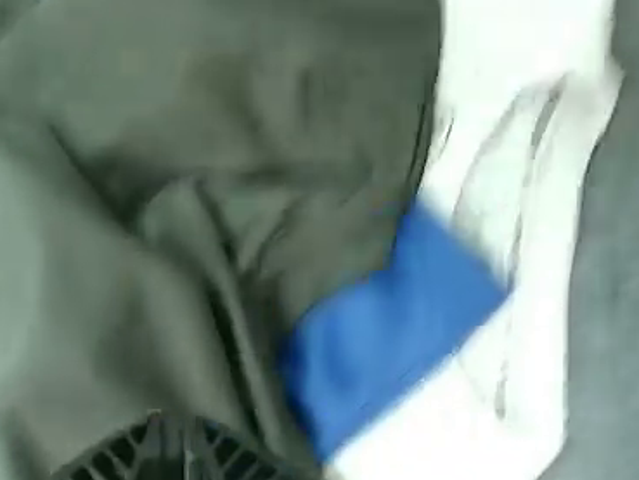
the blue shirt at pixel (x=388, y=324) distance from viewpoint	10.2 inches
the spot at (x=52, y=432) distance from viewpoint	7.9 inches
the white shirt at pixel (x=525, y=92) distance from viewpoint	10.5 inches
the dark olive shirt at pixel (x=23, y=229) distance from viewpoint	8.9 inches
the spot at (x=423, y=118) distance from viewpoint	10.5 inches
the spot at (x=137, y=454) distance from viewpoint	4.5 inches
